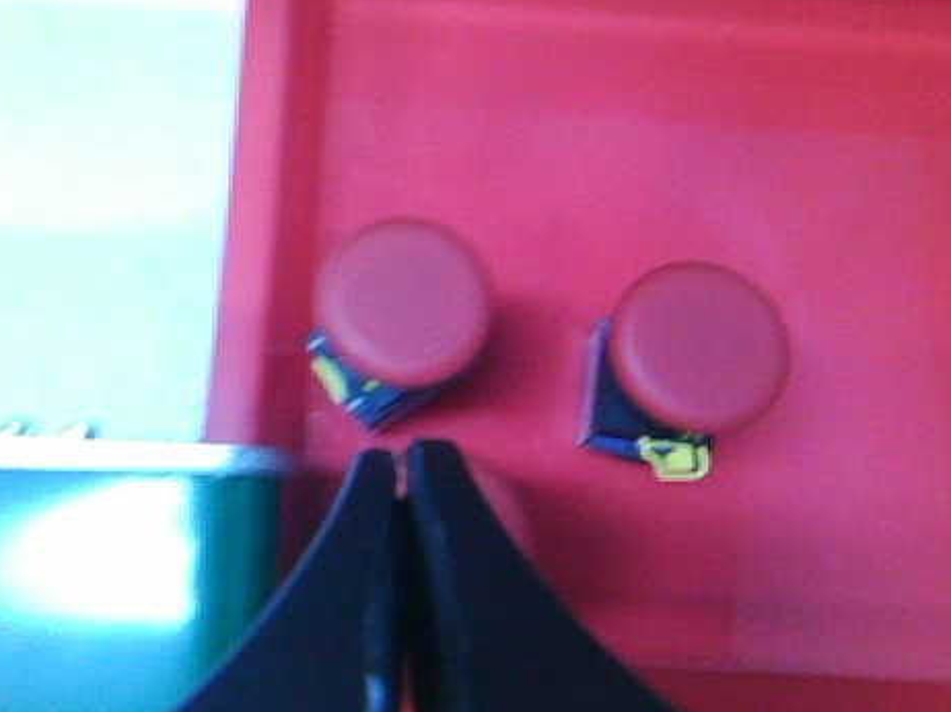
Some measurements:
Operator: Hey, how wide's the round red mushroom-head button at (698, 336)? Use m.
Robot: 0.038 metres
Operator: I need to know which of the red tray at (616, 79) and the round red mushroom-head button at (698, 336) is farther from the camera.
Robot: the red tray
